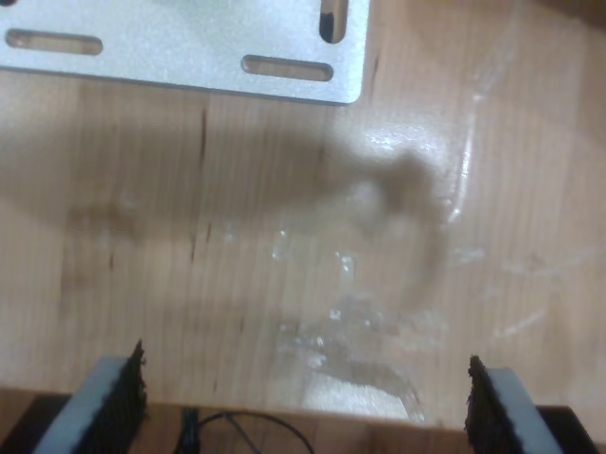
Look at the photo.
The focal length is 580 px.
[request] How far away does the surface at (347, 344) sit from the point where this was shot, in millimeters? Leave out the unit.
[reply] 213
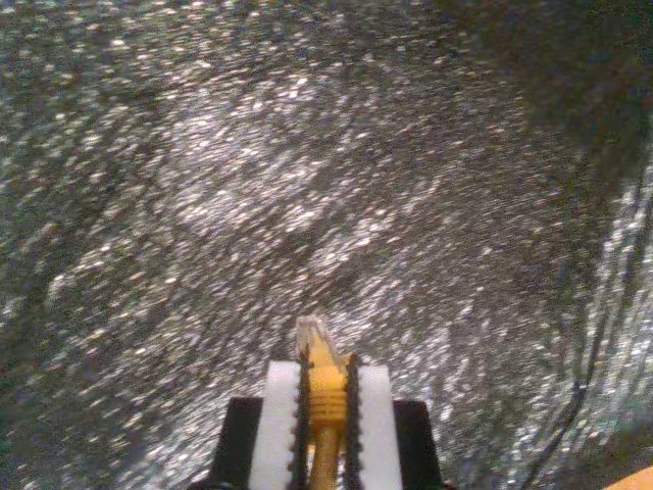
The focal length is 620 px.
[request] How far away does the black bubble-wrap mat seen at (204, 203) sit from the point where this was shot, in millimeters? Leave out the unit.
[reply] 224
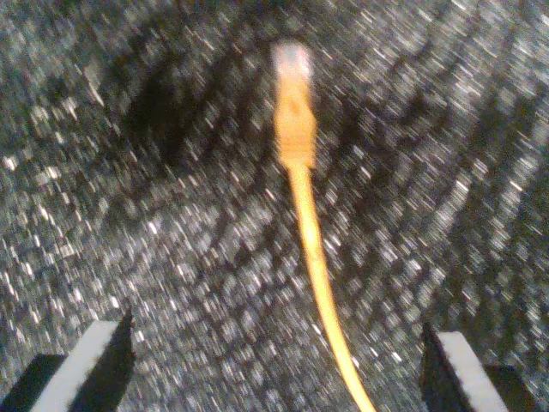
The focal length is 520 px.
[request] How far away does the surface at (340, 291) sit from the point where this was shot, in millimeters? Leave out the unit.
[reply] 215
